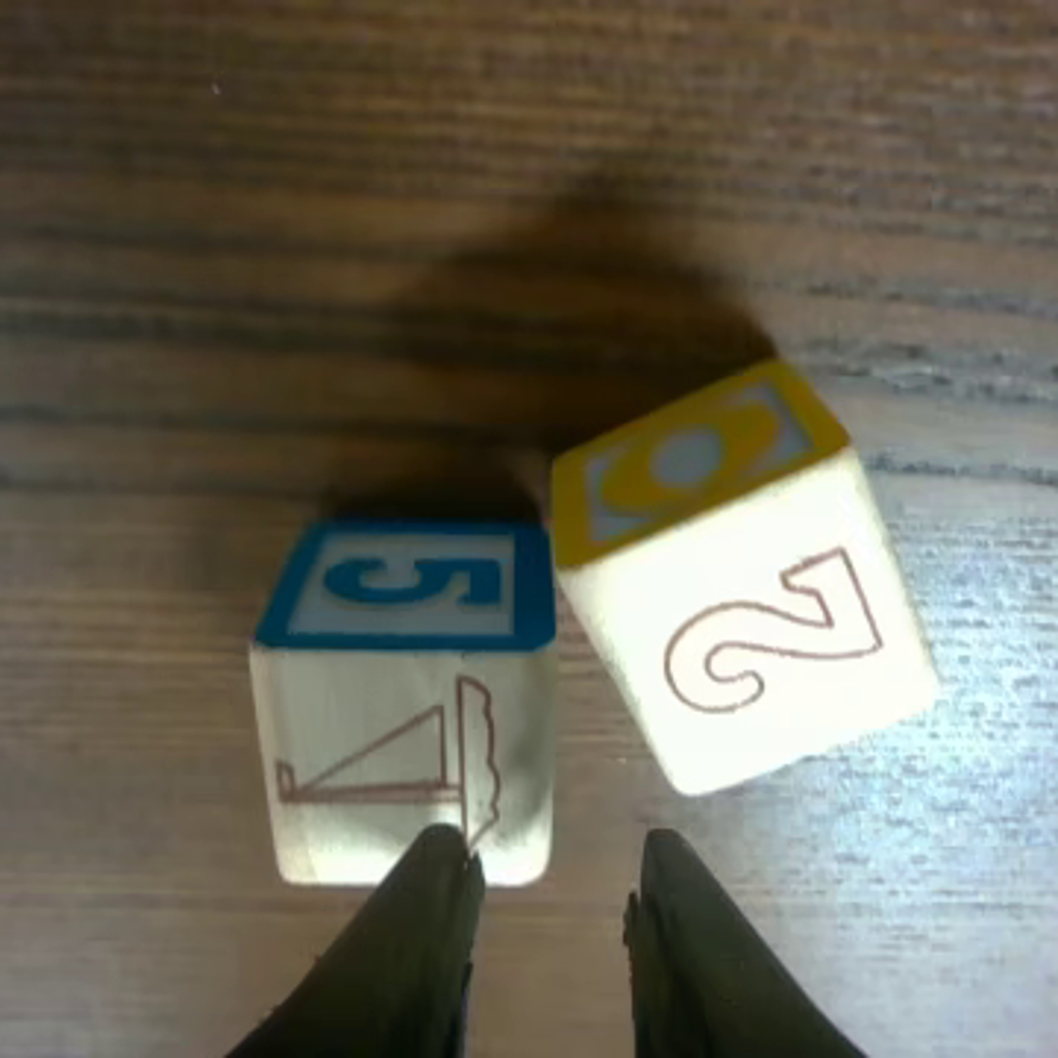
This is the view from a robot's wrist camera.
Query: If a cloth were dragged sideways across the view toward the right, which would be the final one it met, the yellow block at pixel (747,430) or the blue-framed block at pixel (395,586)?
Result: the yellow block
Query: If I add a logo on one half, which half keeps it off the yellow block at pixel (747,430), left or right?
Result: left
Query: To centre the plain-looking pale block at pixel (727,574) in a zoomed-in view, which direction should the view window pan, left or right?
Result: right
